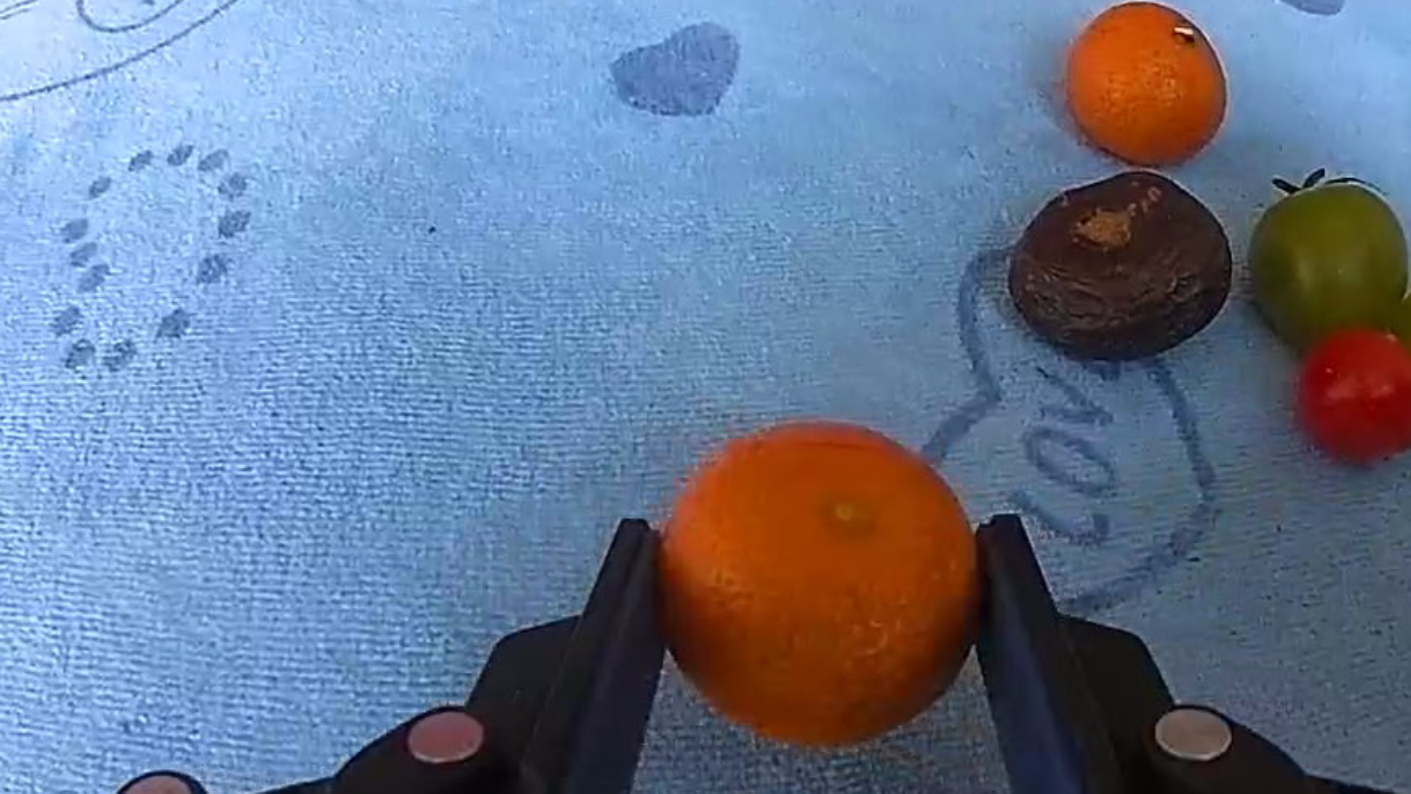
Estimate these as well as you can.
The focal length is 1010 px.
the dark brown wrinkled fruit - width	3.8 centimeters
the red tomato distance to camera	16.4 centimeters
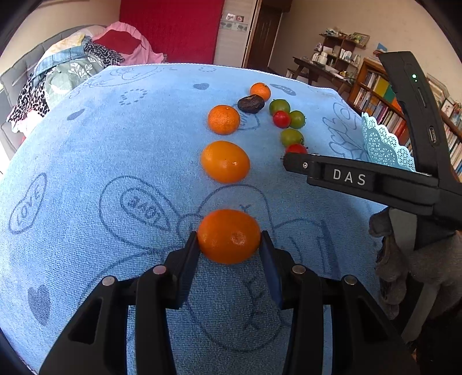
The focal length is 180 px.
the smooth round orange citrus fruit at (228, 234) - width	4.0 centimeters
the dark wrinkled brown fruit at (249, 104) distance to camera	24.7 centimeters
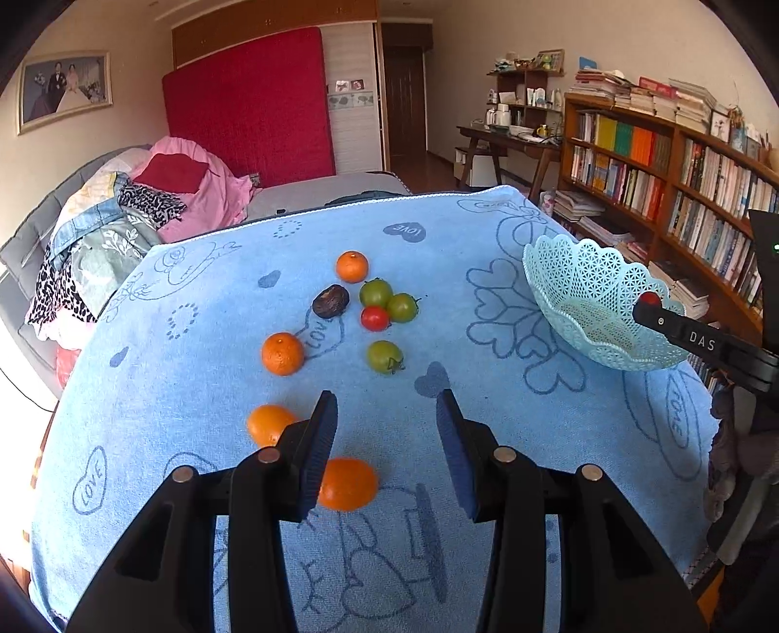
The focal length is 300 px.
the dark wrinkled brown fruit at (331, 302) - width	4.0 centimeters
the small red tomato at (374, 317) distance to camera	28.8 centimeters
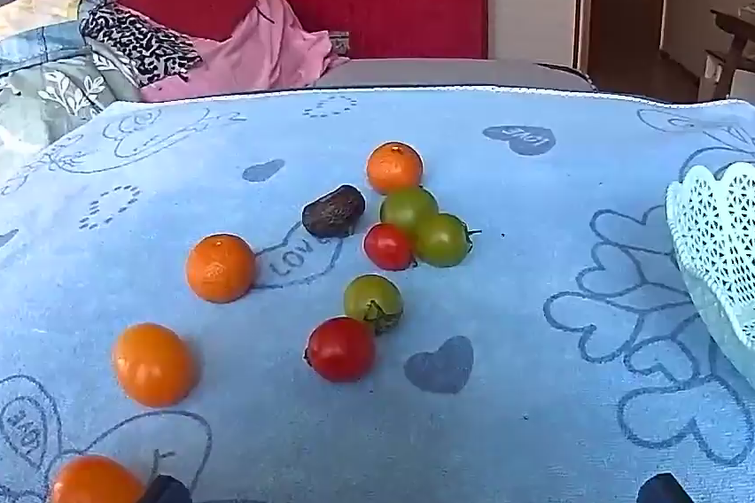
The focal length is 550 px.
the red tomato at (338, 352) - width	3.0 centimeters
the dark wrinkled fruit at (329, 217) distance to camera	32.2 centimeters
